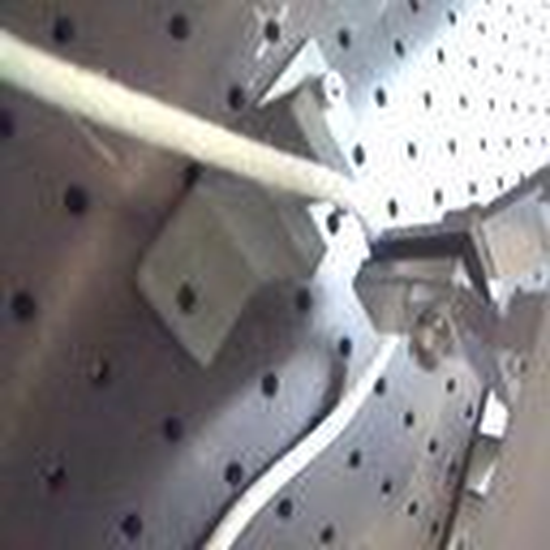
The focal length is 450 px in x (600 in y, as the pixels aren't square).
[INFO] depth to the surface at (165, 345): 4.8 inches.
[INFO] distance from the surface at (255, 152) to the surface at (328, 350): 3.1 inches.
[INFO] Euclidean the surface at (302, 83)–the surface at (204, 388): 2.8 inches.
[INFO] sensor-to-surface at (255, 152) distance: 3.7 inches.
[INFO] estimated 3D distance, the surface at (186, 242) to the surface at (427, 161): 4.8 inches.
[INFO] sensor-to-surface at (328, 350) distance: 6.2 inches.
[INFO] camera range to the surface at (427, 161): 7.6 inches.
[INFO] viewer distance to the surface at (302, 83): 4.5 inches.
